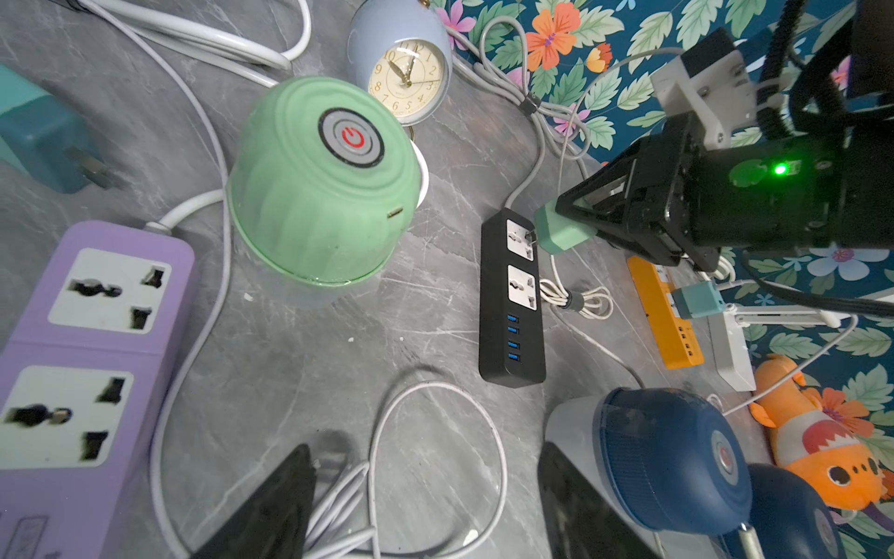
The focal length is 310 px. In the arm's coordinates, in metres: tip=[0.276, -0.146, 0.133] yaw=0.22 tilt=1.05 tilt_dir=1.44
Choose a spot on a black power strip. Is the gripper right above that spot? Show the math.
Black power strip: pixel (513, 310)
Going straight down, the gripper lands at: (327, 459)
Offset right in the picture ~ 0.134 m
Offset up in the picture ~ 0.106 m
Picture right, in the arm's axes = (cos(yaw), sin(yaw)) = (cos(0.22), sin(0.22)) = (0.976, 0.218)
Picture up, in the arm's axes = (-sin(yaw), cos(yaw)) = (-0.218, 0.976)
Move = offset right * picture right + offset up * picture up = 0.134 * (0.976, 0.218) + 0.106 * (-0.218, 0.976) = (0.108, 0.133) m
New position = tip + move = (0.276, -0.146) + (0.108, 0.133) = (0.384, -0.013) m
Length of the move = sqrt(0.108**2 + 0.133**2) = 0.171 m
Lined up (within 0.02 m)? 0.171 >= 0.02, so no
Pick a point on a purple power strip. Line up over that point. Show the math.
Purple power strip: pixel (87, 362)
Going straight down, the gripper lands at: (327, 459)
Offset right in the picture ~ -0.111 m
Offset up in the picture ~ 0.033 m
Picture right, in the arm's axes = (cos(yaw), sin(yaw)) = (cos(0.22), sin(0.22)) = (0.976, 0.218)
Picture up, in the arm's axes = (-sin(yaw), cos(yaw)) = (-0.218, 0.976)
Move = offset right * picture right + offset up * picture up = -0.111 * (0.976, 0.218) + 0.033 * (-0.218, 0.976) = (-0.116, 0.008) m
New position = tip + move = (0.276, -0.146) + (-0.116, 0.008) = (0.160, -0.138) m
Length of the move = sqrt((-0.116)**2 + 0.008**2) = 0.116 m
Lined up before the move (within 0.02 m)? 0.116 >= 0.02, so no
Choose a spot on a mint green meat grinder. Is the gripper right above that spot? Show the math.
Mint green meat grinder: pixel (320, 194)
Going straight down, the gripper lands at: (327, 459)
Offset right in the picture ~ -0.046 m
Offset up in the picture ~ 0.085 m
Picture right, in the arm's axes = (cos(yaw), sin(yaw)) = (cos(0.22), sin(0.22)) = (0.976, 0.218)
Picture up, in the arm's axes = (-sin(yaw), cos(yaw)) = (-0.218, 0.976)
Move = offset right * picture right + offset up * picture up = -0.046 * (0.976, 0.218) + 0.085 * (-0.218, 0.976) = (-0.063, 0.073) m
New position = tip + move = (0.276, -0.146) + (-0.063, 0.073) = (0.213, -0.073) m
Length of the move = sqrt((-0.063)**2 + 0.073**2) = 0.096 m
Lined up (within 0.02 m)? 0.096 >= 0.02, so no
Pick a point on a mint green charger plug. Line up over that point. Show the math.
Mint green charger plug: pixel (562, 234)
Going straight down, the gripper lands at: (327, 459)
Offset right in the picture ~ 0.152 m
Offset up in the picture ~ 0.159 m
Picture right, in the arm's axes = (cos(yaw), sin(yaw)) = (cos(0.22), sin(0.22)) = (0.976, 0.218)
Picture up, in the arm's axes = (-sin(yaw), cos(yaw)) = (-0.218, 0.976)
Move = offset right * picture right + offset up * picture up = 0.152 * (0.976, 0.218) + 0.159 * (-0.218, 0.976) = (0.114, 0.188) m
New position = tip + move = (0.276, -0.146) + (0.114, 0.188) = (0.390, 0.042) m
Length of the move = sqrt(0.114**2 + 0.188**2) = 0.220 m
Lined up before the move (within 0.02 m)? 0.220 >= 0.02, so no
